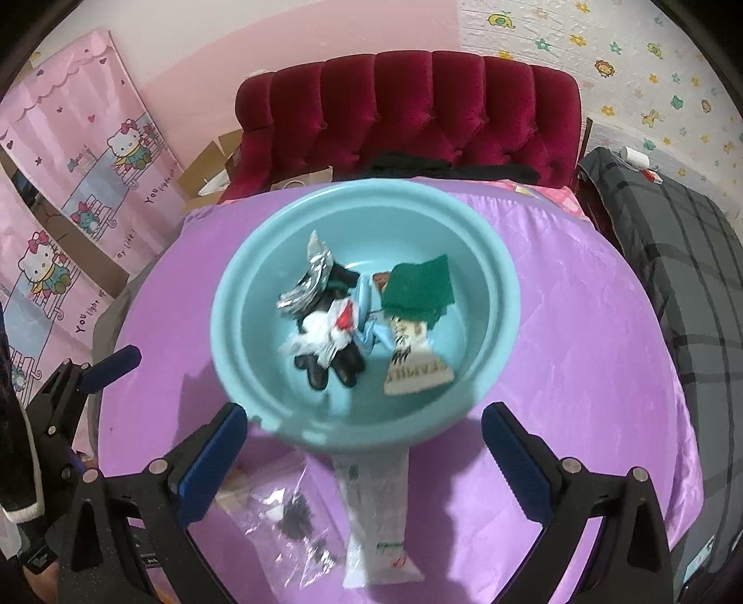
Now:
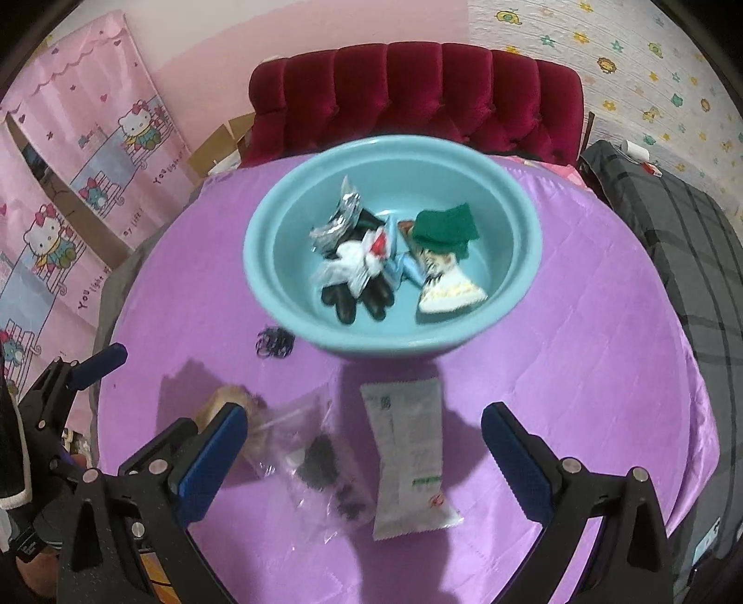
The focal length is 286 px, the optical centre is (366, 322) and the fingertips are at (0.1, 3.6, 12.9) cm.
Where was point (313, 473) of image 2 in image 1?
[291, 526]
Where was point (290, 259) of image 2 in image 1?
[260, 325]
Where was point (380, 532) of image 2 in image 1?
[350, 582]
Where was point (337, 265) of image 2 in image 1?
[303, 341]
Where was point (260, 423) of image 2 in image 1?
[241, 486]
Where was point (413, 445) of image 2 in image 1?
[378, 513]
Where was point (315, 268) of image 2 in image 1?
[285, 338]
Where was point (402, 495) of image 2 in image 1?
[367, 555]
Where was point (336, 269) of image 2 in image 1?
[302, 344]
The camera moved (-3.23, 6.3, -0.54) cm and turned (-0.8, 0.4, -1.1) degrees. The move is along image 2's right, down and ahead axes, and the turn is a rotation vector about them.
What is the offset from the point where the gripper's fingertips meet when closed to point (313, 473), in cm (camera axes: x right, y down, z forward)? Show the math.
Same point in image 1: (291, 526)
Lens distortion: too large to triangulate
Depth ≈ 23.3 cm
Right of the camera ≈ -4.9 cm
Down from the camera ≈ 13.8 cm
Offset = (right, down, depth) - fingertips = (-4.9, 13.8, 23.3) - (0.1, 3.6, 12.9) = (-5.0, 10.2, 10.4) cm
Would closing now pinch that exact spot? no
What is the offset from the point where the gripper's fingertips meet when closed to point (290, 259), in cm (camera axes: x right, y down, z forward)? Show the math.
Same point in image 1: (260, 325)
Lens distortion: small
Corrected for the turn = (260, 325) rotated by (0.8, -0.4, 1.1) degrees = (258, 319)
Disparity in y = 319 - 259 = 60 px
Pixels from centre = 319 - 322 = -3 px
Depth = (focal length * move down - pixels from centre * move ahead) / disparity = (286 * 6.3 - (-3) * (-0.54)) / 60 = (1801.8 - 1.62) / 60 = 1800.18 / 60 = 30.0 cm
Right of the camera ≈ -8.4 cm
Down from the camera ≈ -6.8 cm
Offset = (right, down, depth) - fingertips = (-8.4, -6.8, 30.0) - (0.1, 3.6, 12.9) = (-8.5, -10.4, 17.1) cm
Would closing now pinch that exact spot? no
